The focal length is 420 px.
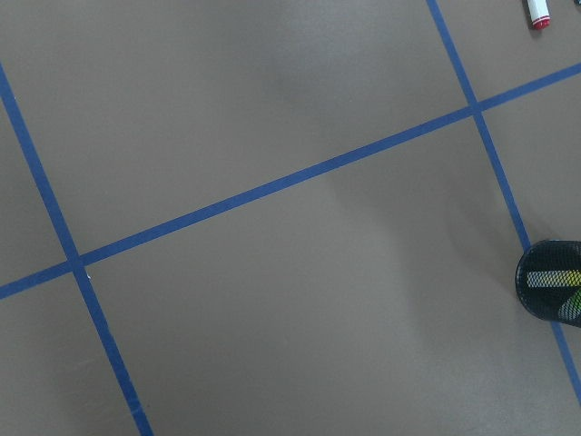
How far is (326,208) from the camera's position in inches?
15.50

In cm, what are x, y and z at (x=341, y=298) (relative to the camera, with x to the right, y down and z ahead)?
(4.8, 7.4, 39.4)

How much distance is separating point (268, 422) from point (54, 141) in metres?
0.31

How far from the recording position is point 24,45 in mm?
358

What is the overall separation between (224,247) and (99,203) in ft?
0.37

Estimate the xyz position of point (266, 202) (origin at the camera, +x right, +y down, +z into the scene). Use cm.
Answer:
(-2.2, -1.6, 38.6)

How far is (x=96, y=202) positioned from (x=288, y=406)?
24.9cm

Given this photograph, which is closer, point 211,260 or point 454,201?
point 211,260

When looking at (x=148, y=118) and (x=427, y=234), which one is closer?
(x=148, y=118)

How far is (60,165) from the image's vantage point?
14.16 inches

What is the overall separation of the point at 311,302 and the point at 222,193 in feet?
0.42

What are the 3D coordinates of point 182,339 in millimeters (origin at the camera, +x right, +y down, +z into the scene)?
(-96, 105, 371)

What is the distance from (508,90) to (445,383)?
29.9 centimetres

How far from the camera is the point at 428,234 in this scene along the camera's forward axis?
1.340 ft

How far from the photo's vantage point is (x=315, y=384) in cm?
38.8

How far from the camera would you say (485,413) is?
41.2 cm

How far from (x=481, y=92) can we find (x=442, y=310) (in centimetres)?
22.0

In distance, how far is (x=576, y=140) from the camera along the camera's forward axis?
437 millimetres

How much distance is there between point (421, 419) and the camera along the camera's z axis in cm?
40.2

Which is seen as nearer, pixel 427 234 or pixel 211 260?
pixel 211 260

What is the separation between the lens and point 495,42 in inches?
16.77
